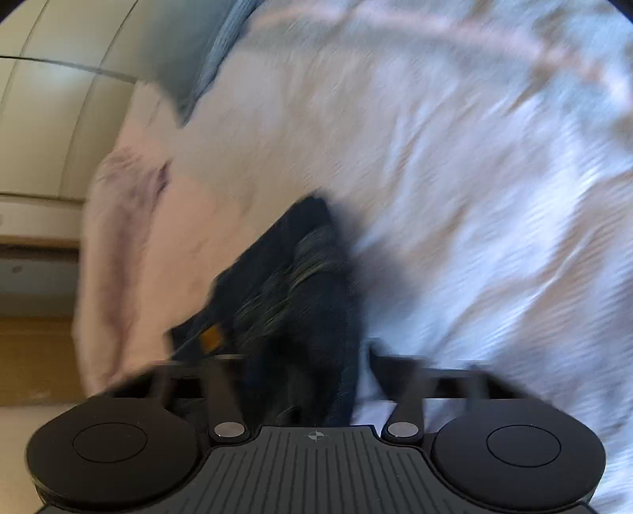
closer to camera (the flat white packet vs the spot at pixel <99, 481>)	No flat white packet in this image
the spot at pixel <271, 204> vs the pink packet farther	Not in view
grey-blue pillow position in the image	<190, 59>
estimated depth of the spot at pixel <444, 281>	6.6 inches
